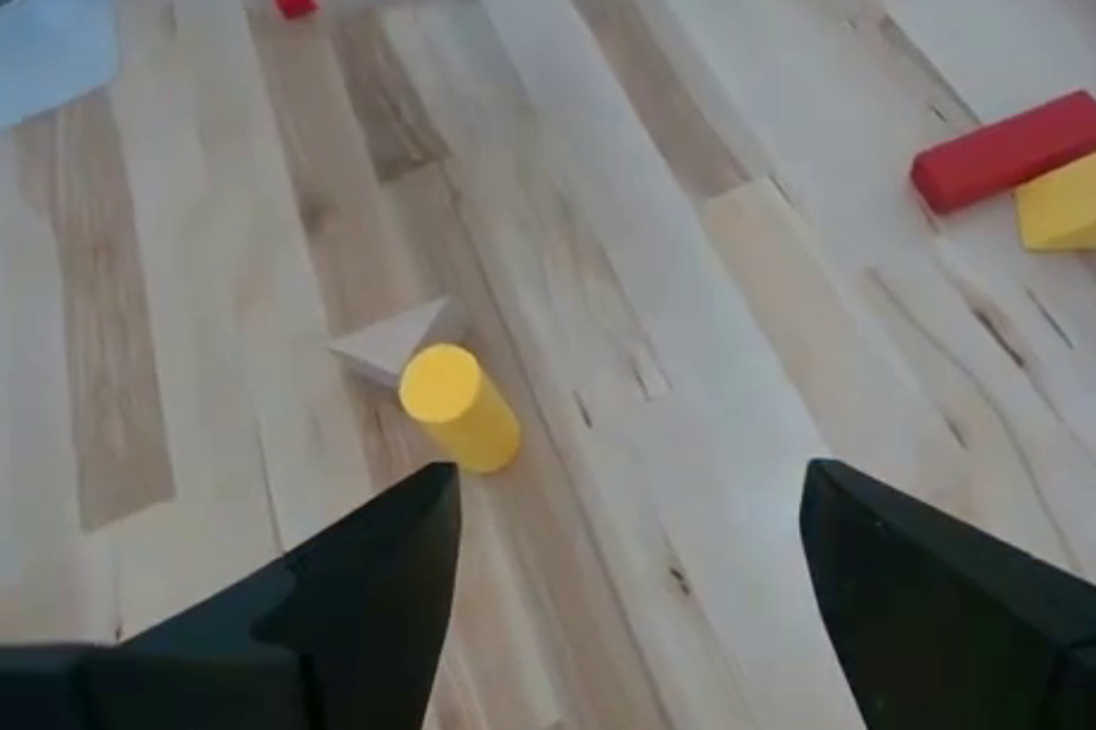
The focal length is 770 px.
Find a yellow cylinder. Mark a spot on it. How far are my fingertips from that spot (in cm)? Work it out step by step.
Where the fingertips would meet: at (636, 496), depth ≈ 10.9 cm
Yellow cylinder: at (461, 404), depth ≈ 26.7 cm
Forward = object depth − fingertip depth = 26.7 − 10.9 = 15.8 cm
Right of the fingertips ≈ -4.5 cm
Down from the fingertips ≈ -0.5 cm
Total distance = √(forward² + right² + down²) = √(15.8² + (-4.5)² + (-0.5)²) = 16.4 cm
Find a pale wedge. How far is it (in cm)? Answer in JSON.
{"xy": [392, 344], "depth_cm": 31.8}
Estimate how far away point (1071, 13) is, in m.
0.358
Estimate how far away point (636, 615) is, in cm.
28.7
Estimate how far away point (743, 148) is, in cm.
36.1
